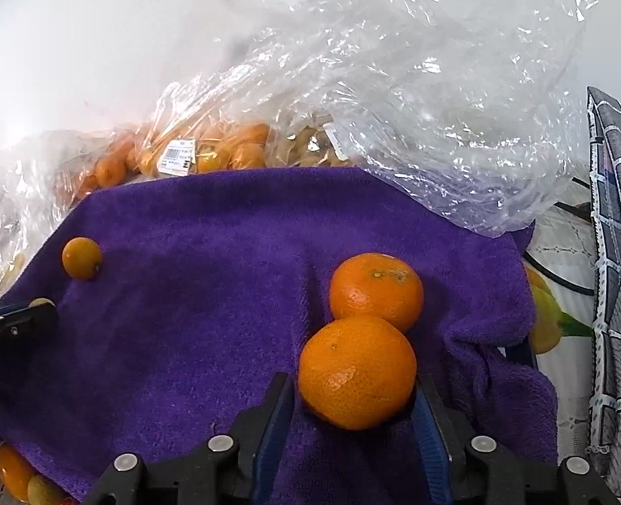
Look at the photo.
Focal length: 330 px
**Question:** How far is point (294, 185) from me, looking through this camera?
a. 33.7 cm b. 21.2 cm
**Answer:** b

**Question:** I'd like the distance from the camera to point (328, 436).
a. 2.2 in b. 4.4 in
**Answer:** b

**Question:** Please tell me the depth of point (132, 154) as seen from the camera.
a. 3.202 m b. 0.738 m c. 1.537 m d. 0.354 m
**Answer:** d

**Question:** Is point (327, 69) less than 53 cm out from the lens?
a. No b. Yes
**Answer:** b

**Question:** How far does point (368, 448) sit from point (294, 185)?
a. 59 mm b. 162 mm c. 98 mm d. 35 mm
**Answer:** b

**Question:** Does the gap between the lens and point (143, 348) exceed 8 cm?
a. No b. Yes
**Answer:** b

